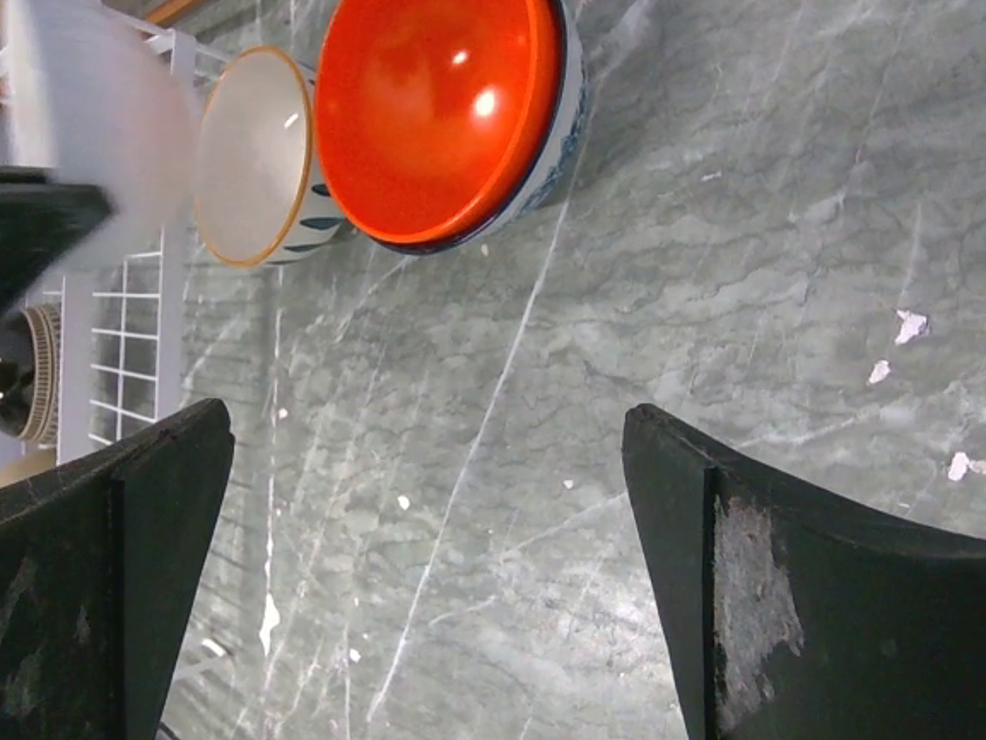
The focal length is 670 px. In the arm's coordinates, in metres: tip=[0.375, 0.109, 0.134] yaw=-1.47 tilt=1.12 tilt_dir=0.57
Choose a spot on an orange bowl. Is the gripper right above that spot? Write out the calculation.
Orange bowl: at (441, 53)
Where the gripper would land: (683, 393)
Gap right in the image ≈ -0.075 m
Gap up in the image ≈ 0.131 m
Image right, in the arm's axes = (cos(yaw), sin(yaw)) = (cos(-1.47), sin(-1.47)) = (0.101, -0.995)
Image up, in the arm's axes = (-sin(yaw), cos(yaw)) = (0.995, 0.101)
Move = gap right × image right + gap up × image up = -0.075 × (0.101, -0.995) + 0.131 × (0.995, 0.101) = (0.123, 0.088) m
Target = tip + move = (0.375, 0.109) + (0.123, 0.088) = (0.498, 0.197) m
Distance to move = √(0.123² + 0.088²) = 0.151 m
Lined up (within 0.02 m)? 0.151 ≥ 0.02, so no
